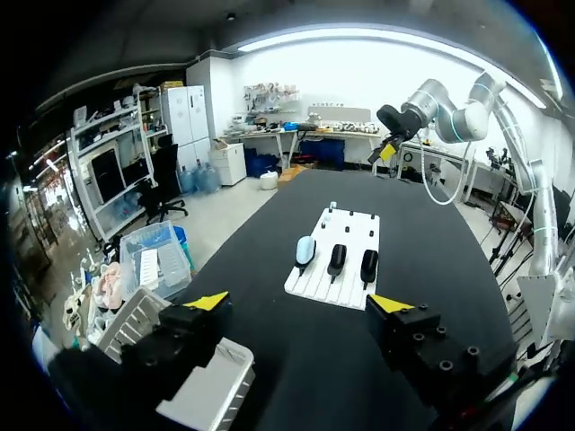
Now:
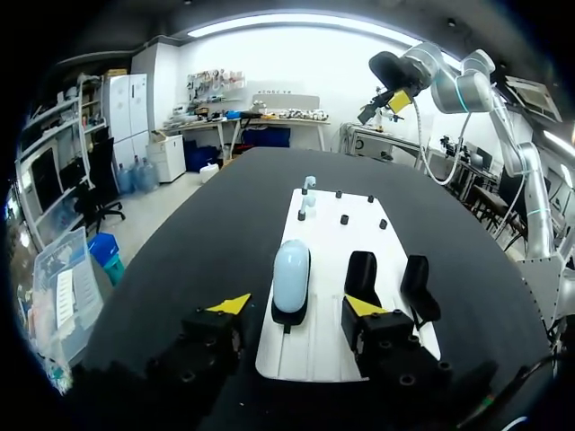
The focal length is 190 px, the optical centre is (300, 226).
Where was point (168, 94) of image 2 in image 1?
[226, 104]
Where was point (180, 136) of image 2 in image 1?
[240, 145]
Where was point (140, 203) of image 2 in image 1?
[202, 202]
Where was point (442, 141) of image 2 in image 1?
[487, 153]
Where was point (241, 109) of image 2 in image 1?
[297, 120]
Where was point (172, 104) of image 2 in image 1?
[231, 114]
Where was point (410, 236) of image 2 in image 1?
[390, 243]
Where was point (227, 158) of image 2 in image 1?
[286, 167]
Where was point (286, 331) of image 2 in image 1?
[301, 272]
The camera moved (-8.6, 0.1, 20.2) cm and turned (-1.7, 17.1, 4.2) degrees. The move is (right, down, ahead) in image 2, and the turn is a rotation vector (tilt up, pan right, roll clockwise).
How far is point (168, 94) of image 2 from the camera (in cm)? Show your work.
Match in image 1: (226, 104)
Lens distortion: too large to triangulate
Depth ≈ 212.6 cm
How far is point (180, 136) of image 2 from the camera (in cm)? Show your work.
Match in image 1: (240, 145)
Lens distortion: too large to triangulate
Depth ≈ 205.9 cm
